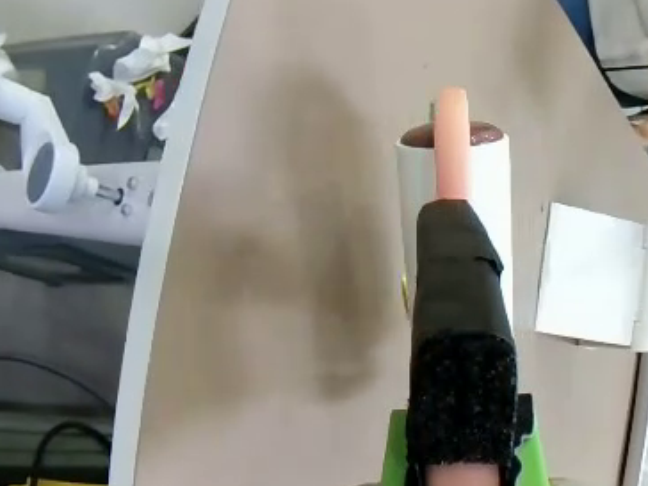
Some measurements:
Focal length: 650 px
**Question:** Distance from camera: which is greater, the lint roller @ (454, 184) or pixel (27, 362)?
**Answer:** pixel (27, 362)

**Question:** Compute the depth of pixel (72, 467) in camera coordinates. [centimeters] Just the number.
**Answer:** 97.2

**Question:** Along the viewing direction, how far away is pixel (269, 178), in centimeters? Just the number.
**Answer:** 24.5

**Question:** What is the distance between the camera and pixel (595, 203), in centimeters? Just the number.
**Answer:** 58.2

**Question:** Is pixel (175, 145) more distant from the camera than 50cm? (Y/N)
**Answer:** N

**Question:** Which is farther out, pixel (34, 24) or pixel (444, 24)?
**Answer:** pixel (34, 24)

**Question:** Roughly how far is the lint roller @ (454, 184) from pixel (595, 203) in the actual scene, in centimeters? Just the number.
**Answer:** 47.3

